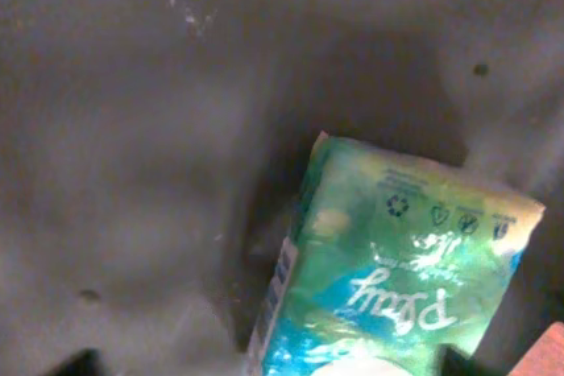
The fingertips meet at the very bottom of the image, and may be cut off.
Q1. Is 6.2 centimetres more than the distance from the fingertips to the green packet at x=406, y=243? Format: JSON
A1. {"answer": true}

